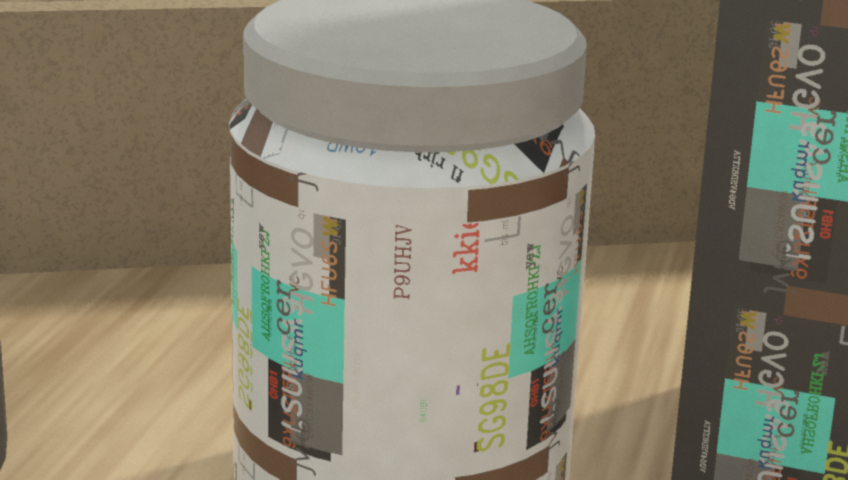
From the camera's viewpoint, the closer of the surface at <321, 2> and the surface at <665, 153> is the surface at <321, 2>.
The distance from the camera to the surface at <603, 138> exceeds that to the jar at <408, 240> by 7.3 in.
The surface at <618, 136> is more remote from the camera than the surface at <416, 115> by 7.6 in.
